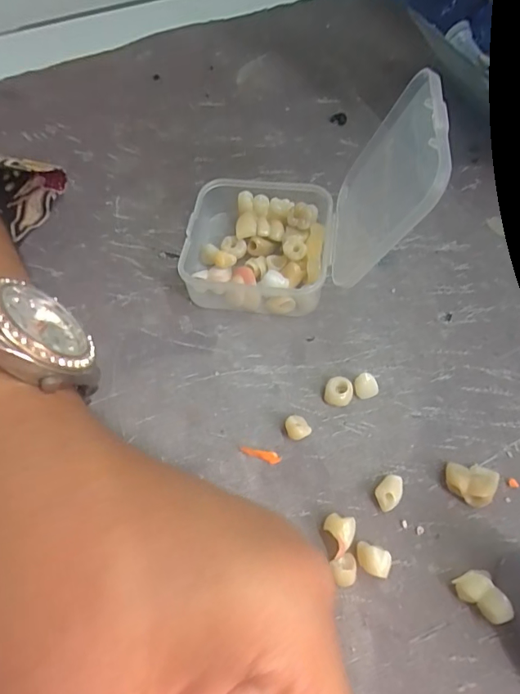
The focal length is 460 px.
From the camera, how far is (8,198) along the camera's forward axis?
208mm

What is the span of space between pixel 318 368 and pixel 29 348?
0.319ft

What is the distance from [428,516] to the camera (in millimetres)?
140

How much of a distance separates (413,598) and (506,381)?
3.10 inches

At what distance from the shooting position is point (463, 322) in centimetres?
17.3

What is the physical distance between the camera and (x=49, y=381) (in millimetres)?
106

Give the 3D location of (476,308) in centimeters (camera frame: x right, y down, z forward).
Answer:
(8.3, -1.5, 17.5)

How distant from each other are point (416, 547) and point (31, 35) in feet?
1.194

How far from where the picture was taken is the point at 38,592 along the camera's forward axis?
75mm

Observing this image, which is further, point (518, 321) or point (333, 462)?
point (518, 321)

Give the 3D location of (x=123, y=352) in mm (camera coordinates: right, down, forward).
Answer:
(-51, 2, 173)

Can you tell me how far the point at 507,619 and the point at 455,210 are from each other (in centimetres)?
15.5

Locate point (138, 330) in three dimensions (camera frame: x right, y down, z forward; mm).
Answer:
(-47, -6, 177)

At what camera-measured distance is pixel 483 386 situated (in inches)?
6.27

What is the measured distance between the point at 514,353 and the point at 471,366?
1.7 centimetres

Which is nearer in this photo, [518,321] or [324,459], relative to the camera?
[324,459]

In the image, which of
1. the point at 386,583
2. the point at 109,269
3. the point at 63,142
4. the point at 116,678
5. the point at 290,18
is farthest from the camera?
the point at 290,18

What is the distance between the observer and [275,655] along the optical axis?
7.7 cm

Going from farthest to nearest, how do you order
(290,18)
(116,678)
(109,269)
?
(290,18) → (109,269) → (116,678)

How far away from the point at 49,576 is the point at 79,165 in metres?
0.203

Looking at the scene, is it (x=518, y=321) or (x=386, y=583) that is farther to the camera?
(x=518, y=321)

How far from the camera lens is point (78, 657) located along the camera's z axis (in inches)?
2.87

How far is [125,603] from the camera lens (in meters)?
0.076
